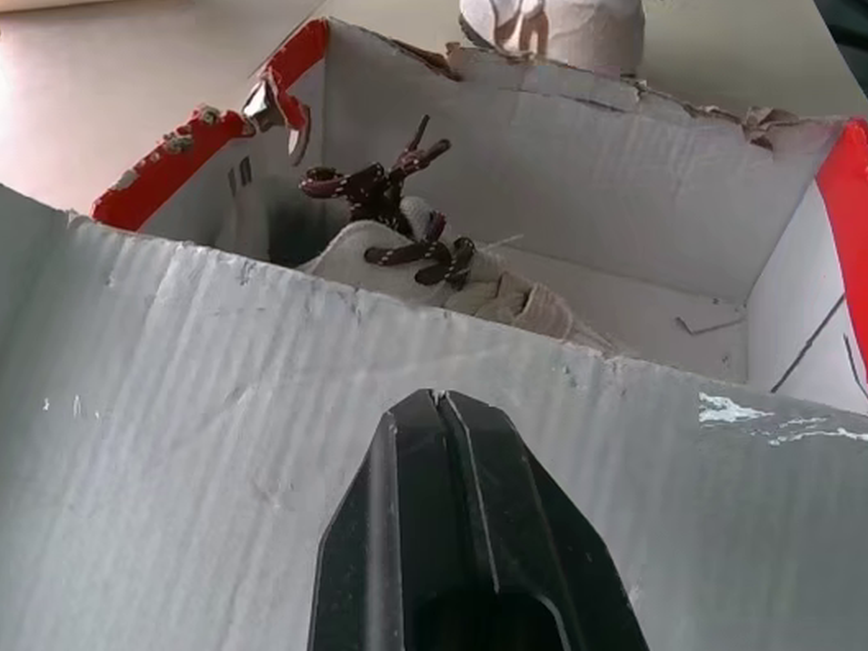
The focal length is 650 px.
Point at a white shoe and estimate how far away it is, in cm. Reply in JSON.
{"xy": [578, 27], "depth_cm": 32.4}
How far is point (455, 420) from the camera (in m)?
0.091
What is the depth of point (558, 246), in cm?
25.7
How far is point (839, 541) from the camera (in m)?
0.110
